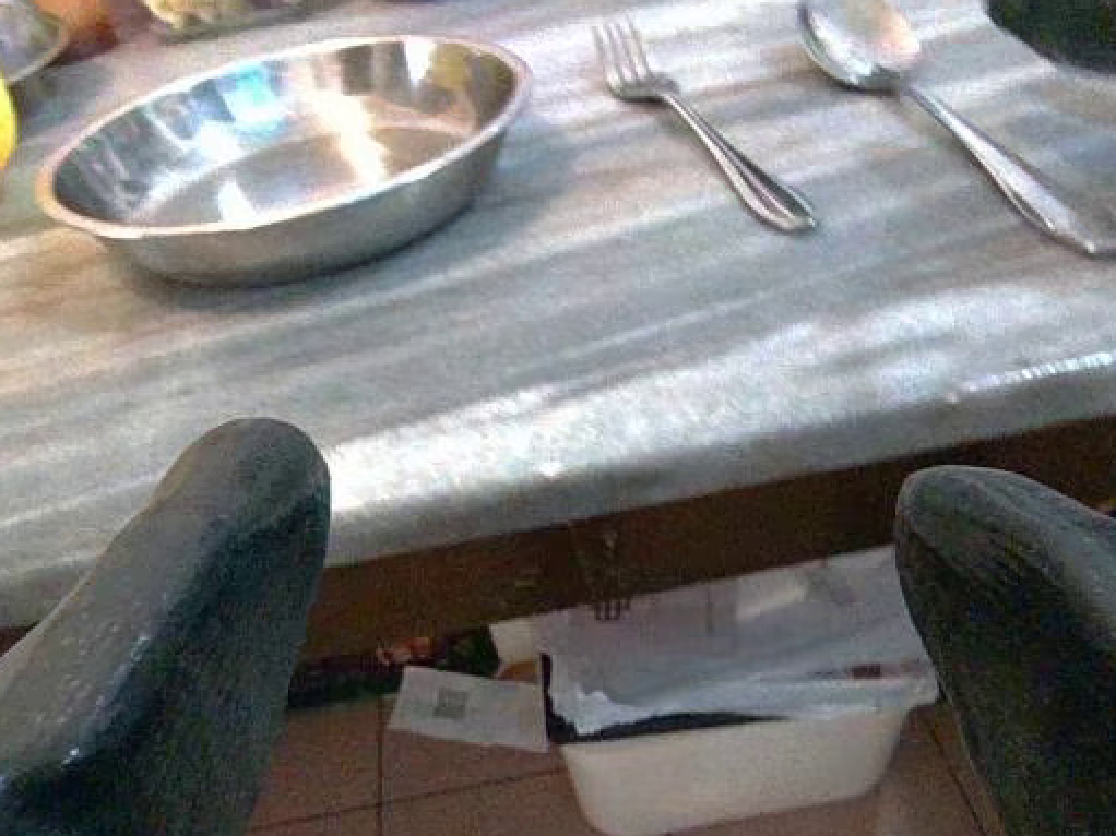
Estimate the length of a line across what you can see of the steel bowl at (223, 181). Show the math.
Real size ≈ 14.4 cm
Edge pixels: (61, 222), (521, 107)
Apparent size = √((521 - 61)² + (222 - 107)²) = 474 px
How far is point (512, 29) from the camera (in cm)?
45.5
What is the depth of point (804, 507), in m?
0.215
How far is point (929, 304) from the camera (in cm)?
23.0
